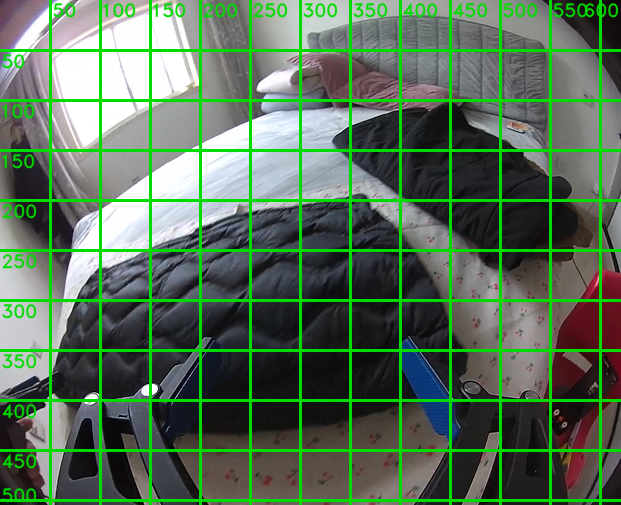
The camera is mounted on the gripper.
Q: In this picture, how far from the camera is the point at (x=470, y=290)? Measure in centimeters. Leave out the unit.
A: 27.2
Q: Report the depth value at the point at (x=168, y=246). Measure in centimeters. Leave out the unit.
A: 38.9
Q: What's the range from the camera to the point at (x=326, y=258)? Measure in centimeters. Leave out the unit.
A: 24.8
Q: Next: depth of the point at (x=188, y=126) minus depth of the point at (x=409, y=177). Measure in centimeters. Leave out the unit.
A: 132.4
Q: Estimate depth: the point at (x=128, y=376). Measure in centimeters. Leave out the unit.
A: 18.2
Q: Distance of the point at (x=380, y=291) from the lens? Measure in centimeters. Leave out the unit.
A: 21.4
